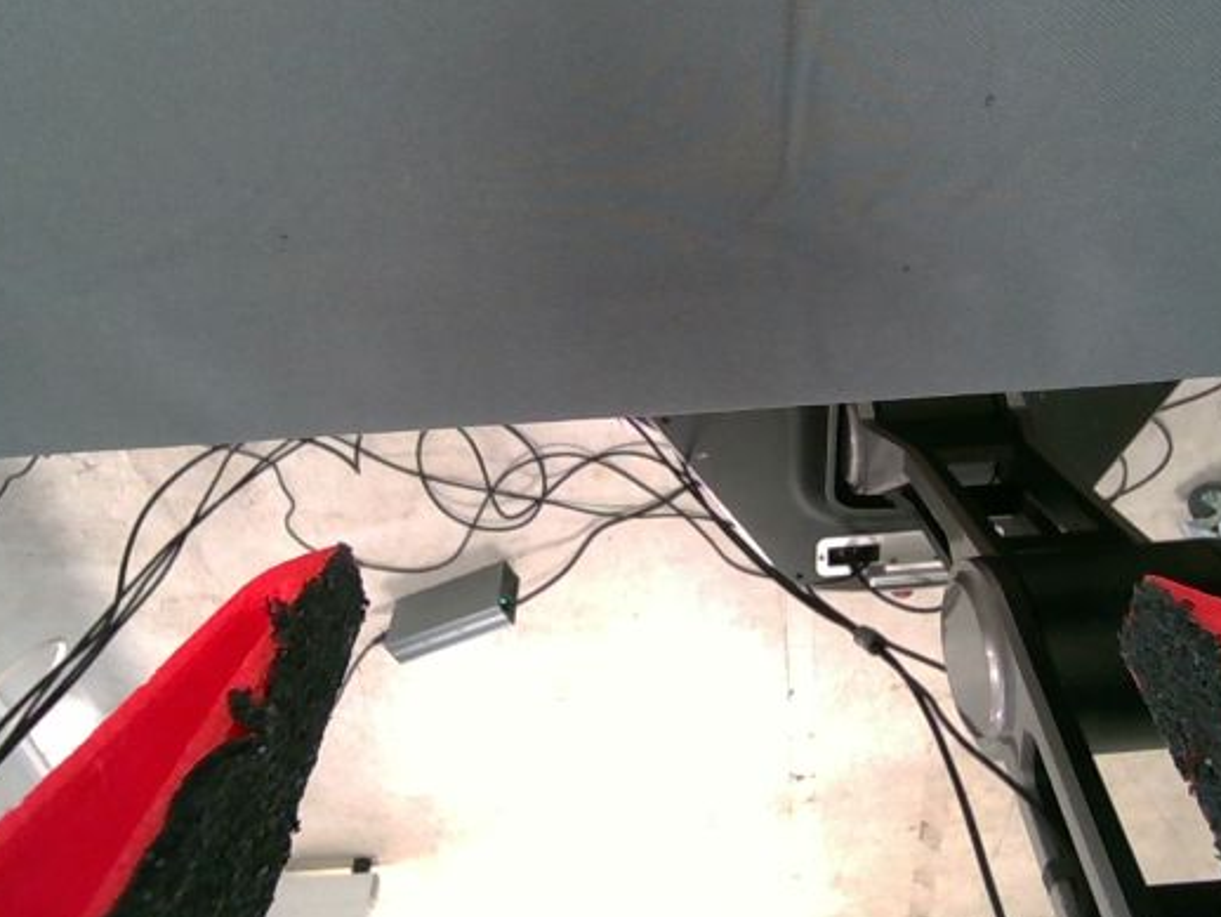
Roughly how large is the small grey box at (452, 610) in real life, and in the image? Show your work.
Actual size ~ 22.4 cm
Endpoints: (384, 635), (518, 588)
Size in the image = sqrt((518 - 384)**2 + (635 - 588)**2) = 142 px
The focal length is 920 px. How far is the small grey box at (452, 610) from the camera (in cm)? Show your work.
Depth = focal length * actual size / size in the image = 920 * 22.4 / 142 = 145.1 cm
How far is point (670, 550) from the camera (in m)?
1.434
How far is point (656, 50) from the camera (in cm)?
20.7
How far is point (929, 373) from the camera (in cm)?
25.5
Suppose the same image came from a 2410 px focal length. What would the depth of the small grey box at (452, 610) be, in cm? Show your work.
Depth = focal length * actual size / size in the image = 2410 * 22.4 / 142 = 380.2 cm
